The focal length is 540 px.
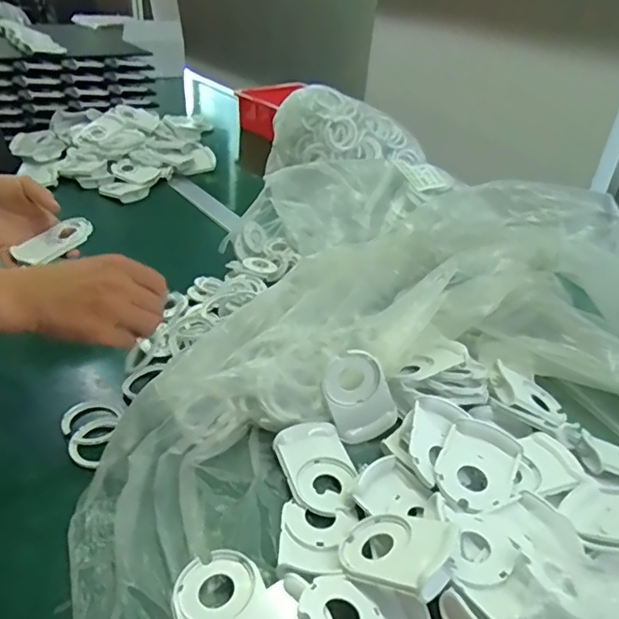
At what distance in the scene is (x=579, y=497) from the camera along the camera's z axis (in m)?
0.428

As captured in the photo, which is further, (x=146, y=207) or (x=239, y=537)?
(x=146, y=207)

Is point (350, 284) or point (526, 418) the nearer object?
point (526, 418)

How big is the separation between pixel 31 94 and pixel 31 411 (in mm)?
844

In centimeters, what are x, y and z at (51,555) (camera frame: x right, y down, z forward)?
(-17.7, 16.9, 37.3)

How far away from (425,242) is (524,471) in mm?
287

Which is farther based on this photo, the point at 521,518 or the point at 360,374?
the point at 360,374

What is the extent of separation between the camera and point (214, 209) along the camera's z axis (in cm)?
117.4

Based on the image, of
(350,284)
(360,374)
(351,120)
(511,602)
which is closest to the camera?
(511,602)

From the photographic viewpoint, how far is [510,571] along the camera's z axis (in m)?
0.345

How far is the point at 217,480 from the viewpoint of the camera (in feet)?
1.412

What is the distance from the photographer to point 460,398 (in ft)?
1.643

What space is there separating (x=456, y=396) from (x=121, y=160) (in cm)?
78.2

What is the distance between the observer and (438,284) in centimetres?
51.9

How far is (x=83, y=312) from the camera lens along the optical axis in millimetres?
415

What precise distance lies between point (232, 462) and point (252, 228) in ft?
1.211

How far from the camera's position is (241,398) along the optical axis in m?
0.494

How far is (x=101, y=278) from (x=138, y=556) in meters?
0.207

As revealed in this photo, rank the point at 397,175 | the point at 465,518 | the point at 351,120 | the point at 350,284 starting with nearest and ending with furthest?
the point at 465,518
the point at 350,284
the point at 397,175
the point at 351,120

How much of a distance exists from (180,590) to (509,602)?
0.207 m

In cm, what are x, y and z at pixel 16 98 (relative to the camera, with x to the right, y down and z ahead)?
(-59.3, -42.7, 110.0)

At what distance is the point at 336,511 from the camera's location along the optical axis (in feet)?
1.377

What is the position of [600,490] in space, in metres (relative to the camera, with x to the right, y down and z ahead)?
(0.231, 0.144, 0.432)
